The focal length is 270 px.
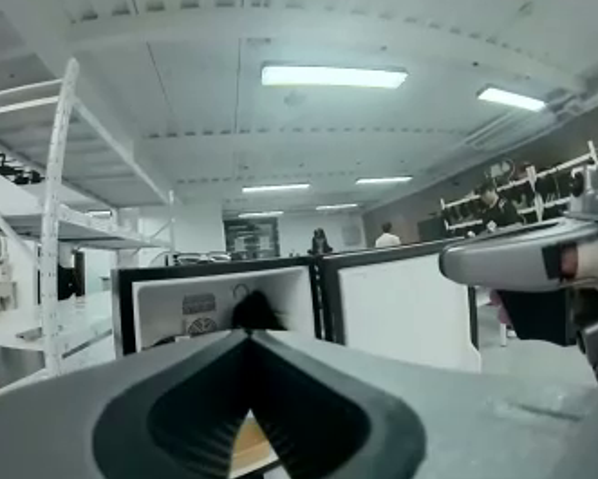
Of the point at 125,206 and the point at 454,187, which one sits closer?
the point at 125,206

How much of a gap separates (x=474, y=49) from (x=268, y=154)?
9.779 feet

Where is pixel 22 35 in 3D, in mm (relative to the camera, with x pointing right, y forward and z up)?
(-1627, 816, 1199)

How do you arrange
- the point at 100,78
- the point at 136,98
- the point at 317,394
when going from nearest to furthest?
the point at 317,394
the point at 100,78
the point at 136,98

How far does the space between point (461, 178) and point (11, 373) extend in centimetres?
713.9

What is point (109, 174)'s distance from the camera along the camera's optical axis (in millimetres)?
1443

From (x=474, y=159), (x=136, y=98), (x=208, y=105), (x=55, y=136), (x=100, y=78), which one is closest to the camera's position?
(x=55, y=136)

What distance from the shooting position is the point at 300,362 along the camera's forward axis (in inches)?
3.41

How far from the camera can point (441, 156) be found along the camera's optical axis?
4847 mm

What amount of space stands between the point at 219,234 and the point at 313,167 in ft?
7.109

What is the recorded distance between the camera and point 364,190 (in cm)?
540.8

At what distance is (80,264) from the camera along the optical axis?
154.94 inches

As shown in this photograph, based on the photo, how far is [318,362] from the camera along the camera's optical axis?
8.6 centimetres

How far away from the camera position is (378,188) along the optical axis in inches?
211.93

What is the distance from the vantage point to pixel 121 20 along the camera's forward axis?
46.97 inches

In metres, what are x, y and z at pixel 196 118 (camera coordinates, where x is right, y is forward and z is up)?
(-1.160, 2.767, 1.391)

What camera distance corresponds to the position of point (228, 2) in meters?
1.344

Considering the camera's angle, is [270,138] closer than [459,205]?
Yes

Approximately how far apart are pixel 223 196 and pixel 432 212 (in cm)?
393.8

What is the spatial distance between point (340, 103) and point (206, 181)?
113.76 inches

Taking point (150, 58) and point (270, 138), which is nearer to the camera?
point (150, 58)

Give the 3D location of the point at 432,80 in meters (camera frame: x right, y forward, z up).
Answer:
(1.512, 2.575, 1.635)

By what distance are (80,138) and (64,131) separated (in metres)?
0.380
